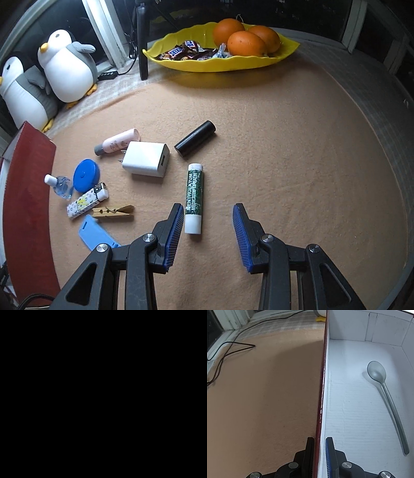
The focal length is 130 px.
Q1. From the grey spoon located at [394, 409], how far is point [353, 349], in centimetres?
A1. Roughly 15.0 cm

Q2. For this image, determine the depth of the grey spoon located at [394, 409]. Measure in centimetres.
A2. Roughly 16.4 cm

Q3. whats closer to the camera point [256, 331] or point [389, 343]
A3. Point [389, 343]

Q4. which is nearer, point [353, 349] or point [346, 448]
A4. Point [346, 448]

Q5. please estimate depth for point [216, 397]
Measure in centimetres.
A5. Roughly 23.9 cm

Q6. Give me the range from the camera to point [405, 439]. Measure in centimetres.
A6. Roughly 13.7 cm

